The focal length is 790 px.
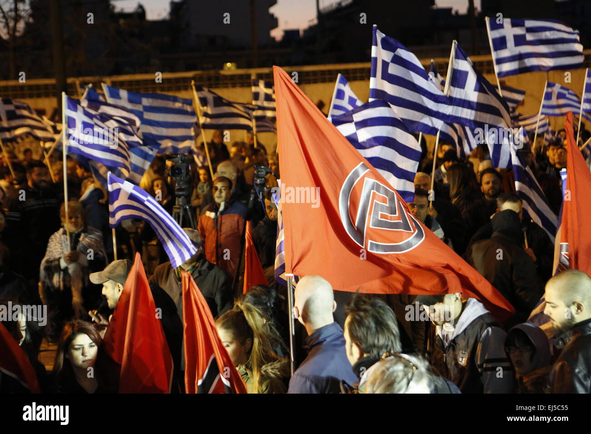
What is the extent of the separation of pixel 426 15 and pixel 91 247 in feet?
146

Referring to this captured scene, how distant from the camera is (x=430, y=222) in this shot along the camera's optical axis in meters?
6.50

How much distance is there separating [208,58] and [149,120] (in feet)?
150

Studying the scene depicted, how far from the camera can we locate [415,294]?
452 centimetres

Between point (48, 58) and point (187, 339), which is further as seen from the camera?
point (48, 58)

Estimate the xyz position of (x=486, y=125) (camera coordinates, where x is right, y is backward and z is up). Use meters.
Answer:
(1.91, -7.91, 0.92)

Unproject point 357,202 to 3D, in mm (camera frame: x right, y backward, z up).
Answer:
(359, -4590, 86)

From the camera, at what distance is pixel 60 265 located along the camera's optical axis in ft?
25.9

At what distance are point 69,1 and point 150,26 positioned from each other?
26.8m

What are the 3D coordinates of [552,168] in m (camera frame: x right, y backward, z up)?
(3.29, -10.08, 0.62)

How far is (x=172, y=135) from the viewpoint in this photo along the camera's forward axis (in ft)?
35.6

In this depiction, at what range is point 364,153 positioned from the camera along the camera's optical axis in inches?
258

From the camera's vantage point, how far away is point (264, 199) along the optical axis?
758cm

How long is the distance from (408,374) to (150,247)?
5.59 metres

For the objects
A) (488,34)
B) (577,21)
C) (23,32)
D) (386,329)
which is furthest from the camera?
(577,21)

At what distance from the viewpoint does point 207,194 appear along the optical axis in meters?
9.54

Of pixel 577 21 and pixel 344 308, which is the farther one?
pixel 577 21

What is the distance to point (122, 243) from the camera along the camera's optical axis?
8.95 metres

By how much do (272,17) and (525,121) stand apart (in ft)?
118

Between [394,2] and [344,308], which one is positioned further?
[394,2]

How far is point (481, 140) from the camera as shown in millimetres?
9234

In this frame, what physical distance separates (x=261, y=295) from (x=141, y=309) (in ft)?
2.37

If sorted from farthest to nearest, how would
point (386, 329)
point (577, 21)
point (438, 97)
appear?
point (577, 21) → point (438, 97) → point (386, 329)
